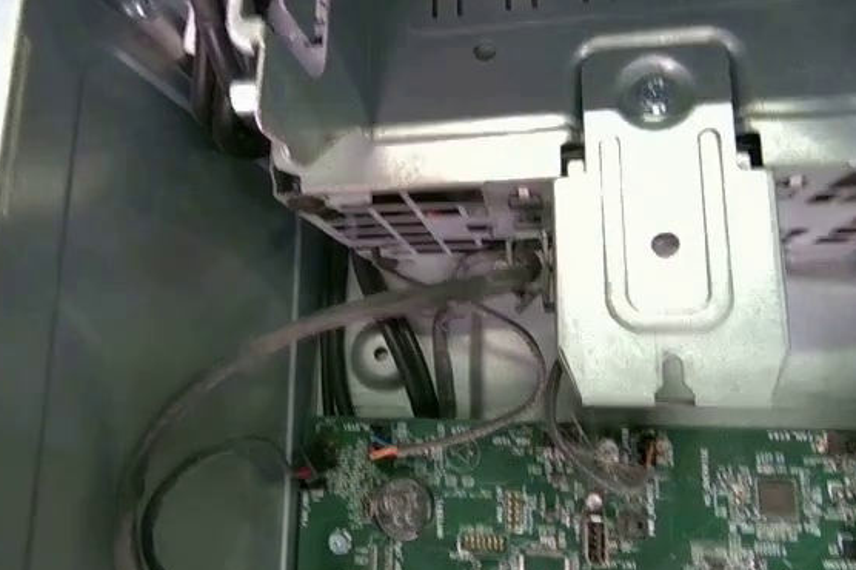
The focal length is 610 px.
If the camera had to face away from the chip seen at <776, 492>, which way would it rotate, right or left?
left
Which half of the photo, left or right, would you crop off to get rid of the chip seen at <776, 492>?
right
